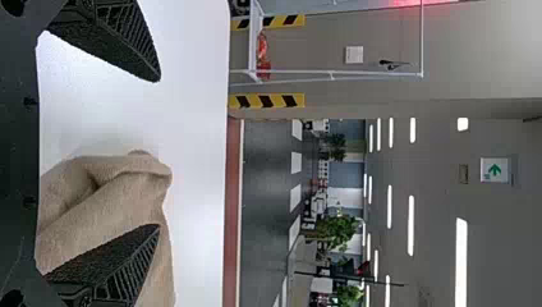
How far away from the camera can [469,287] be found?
3392mm

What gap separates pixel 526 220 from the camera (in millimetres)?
2445

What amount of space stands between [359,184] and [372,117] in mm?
10381

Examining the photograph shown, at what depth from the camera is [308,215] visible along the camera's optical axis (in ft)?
31.524

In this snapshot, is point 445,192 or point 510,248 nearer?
point 510,248

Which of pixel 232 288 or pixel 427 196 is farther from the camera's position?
pixel 427 196

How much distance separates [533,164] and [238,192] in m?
2.766

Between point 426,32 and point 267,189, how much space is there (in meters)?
3.180

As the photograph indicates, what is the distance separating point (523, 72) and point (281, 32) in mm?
1674

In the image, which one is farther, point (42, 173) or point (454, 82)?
point (454, 82)

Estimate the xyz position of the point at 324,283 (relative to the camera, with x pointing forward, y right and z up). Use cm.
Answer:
(1163.4, 223.3, -552.7)

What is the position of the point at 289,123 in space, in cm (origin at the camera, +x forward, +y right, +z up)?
(637.1, 42.2, 66.5)

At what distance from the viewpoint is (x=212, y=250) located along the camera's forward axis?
562mm

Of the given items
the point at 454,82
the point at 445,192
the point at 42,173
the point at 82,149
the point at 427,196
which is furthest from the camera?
the point at 427,196

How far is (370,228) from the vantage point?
37.602ft

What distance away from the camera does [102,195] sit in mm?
275

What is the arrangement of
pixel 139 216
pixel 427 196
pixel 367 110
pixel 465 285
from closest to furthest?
pixel 139 216 < pixel 367 110 < pixel 465 285 < pixel 427 196

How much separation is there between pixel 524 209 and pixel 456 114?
1070 mm

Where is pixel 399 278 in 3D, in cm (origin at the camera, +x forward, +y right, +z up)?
(700.9, 327.4, -321.1)

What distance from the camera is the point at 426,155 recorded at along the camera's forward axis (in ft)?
17.051

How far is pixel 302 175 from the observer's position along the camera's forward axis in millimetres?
8775

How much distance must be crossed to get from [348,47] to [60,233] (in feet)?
7.076

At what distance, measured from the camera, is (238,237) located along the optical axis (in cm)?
316.5
